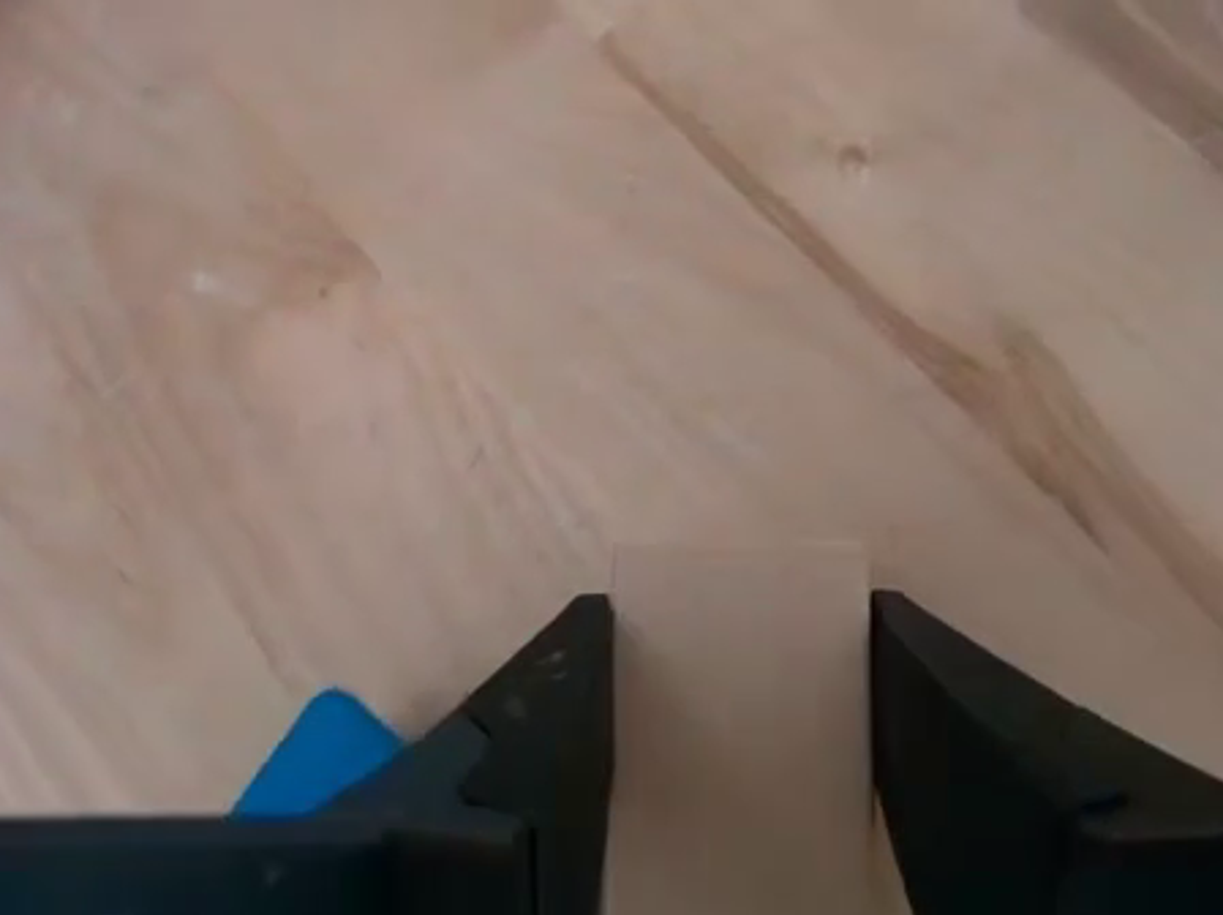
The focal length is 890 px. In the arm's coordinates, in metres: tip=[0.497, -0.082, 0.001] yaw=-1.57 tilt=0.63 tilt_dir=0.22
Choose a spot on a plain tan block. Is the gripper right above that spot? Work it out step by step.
Plain tan block: pixel (742, 679)
Going straight down, the gripper lands at: (731, 652)
Gap right in the picture ≈ 0.001 m
Gap up in the picture ≈ -0.003 m
Picture right, in the arm's axes = (cos(yaw), sin(yaw)) = (cos(-1.57), sin(-1.57)) = (0.001, -1.000)
Picture up, in the arm's axes = (-sin(yaw), cos(yaw)) = (1.000, 0.001)
Move = gap right * picture right + gap up * picture up = 0.001 * (0.001, -1.000) + (-0.003) * (1.000, 0.001) = (-0.003, -0.001) m
Goal = tip + move = (0.497, -0.082) + (-0.003, -0.001) = (0.494, -0.083) m
Length of the move = sqrt((-0.003)^2 + (-0.001)^2) = 0.003 m
Lined up (within 0.02 m)? 0.003 < 0.02, so yes
